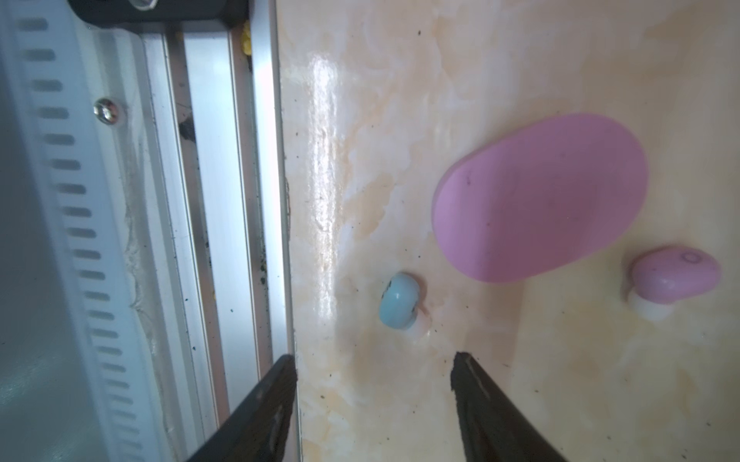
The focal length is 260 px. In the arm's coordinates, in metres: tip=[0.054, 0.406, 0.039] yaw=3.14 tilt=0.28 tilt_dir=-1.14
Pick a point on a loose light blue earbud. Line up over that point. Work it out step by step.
Loose light blue earbud: pixel (399, 301)
Spot straight below the gripper: (380, 325)
Offset right in the image ≈ 0.009 m
Offset up in the image ≈ 0.019 m
Image right, in the arm's axes = (cos(yaw), sin(yaw)) = (cos(3.14), sin(3.14)) = (-1.000, 0.002)
Image up, in the arm's axes = (-sin(yaw), cos(yaw)) = (-0.002, -1.000)
Move = offset right × image right + offset up × image up = 0.009 × (-1.000, 0.002) + 0.019 × (-0.002, -1.000) = (-0.009, -0.019) m
New position = tip + move = (0.054, 0.406) + (-0.009, -0.019) = (0.045, 0.387) m
Distance to move = √((-0.009)² + (-0.019)²) = 0.021 m
Already lined up (within 0.02 m)? 0.021 ≥ 0.02, so no
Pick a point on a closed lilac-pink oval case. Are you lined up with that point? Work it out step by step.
Closed lilac-pink oval case: pixel (540, 201)
Spot straight below the gripper: (380, 325)
Offset right in the image ≈ 0.049 m
Offset up in the image ≈ 0.059 m
Image right, in the arm's axes = (cos(yaw), sin(yaw)) = (cos(3.14), sin(3.14)) = (-1.000, 0.002)
Image up, in the arm's axes = (-sin(yaw), cos(yaw)) = (-0.002, -1.000)
Move = offset right × image right + offset up × image up = 0.049 × (-1.000, 0.002) + 0.059 × (-0.002, -1.000) = (-0.049, -0.059) m
New position = tip + move = (0.054, 0.406) + (-0.049, -0.059) = (0.005, 0.347) m
Distance to move = √((-0.049)² + (-0.059)²) = 0.077 m
Lined up (within 0.02 m)? 0.077 ≥ 0.02, so no
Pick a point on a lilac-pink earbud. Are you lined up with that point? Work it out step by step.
Lilac-pink earbud: pixel (677, 276)
Spot straight below the gripper: (380, 325)
Offset right in the image ≈ 0.101 m
Offset up in the image ≈ 0.035 m
Image right, in the arm's axes = (cos(yaw), sin(yaw)) = (cos(3.14), sin(3.14)) = (-1.000, 0.002)
Image up, in the arm's axes = (-sin(yaw), cos(yaw)) = (-0.002, -1.000)
Move = offset right × image right + offset up × image up = 0.101 × (-1.000, 0.002) + 0.035 × (-0.002, -1.000) = (-0.101, -0.035) m
New position = tip + move = (0.054, 0.406) + (-0.101, -0.035) = (-0.047, 0.371) m
Distance to move = √((-0.101)² + (-0.035)²) = 0.107 m
Lined up (within 0.02 m)? 0.107 ≥ 0.02, so no
